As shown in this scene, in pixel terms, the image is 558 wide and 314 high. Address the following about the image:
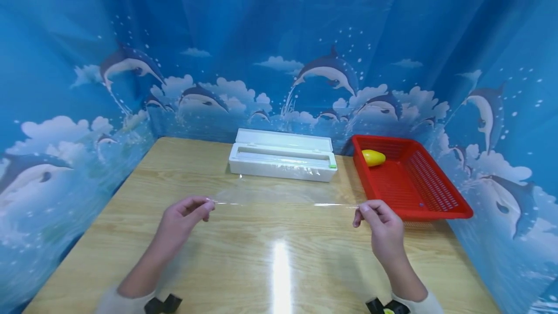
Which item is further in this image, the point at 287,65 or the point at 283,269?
the point at 287,65

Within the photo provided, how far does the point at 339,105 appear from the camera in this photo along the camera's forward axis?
664 mm

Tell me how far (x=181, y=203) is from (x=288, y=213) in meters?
0.319

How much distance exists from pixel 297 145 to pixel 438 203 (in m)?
0.483

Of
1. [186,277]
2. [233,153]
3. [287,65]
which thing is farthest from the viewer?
[233,153]

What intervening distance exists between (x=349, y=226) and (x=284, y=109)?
1.459 feet

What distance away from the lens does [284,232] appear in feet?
1.835

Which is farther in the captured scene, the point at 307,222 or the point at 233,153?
the point at 233,153

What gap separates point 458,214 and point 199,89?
0.825 metres

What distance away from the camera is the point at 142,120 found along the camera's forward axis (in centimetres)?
66.8

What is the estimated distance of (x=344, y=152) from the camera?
0.822m

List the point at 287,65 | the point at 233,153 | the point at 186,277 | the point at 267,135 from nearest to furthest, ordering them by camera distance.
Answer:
the point at 186,277 < the point at 287,65 < the point at 233,153 < the point at 267,135

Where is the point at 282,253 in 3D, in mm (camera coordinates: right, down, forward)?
(7, 263, 511)

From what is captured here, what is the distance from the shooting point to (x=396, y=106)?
683 millimetres

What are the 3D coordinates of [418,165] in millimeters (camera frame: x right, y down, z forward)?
(507, 32, 757)

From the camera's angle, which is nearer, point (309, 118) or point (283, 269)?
point (283, 269)

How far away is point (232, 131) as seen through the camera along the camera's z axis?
755 mm

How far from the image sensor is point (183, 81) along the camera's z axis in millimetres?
620

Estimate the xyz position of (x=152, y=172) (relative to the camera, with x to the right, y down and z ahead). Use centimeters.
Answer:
(-40.1, 5.2, 65.1)

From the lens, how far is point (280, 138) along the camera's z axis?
724 mm

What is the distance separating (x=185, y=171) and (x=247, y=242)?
32.6 centimetres

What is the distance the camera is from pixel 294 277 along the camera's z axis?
1.554 feet

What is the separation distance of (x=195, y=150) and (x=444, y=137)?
829 mm
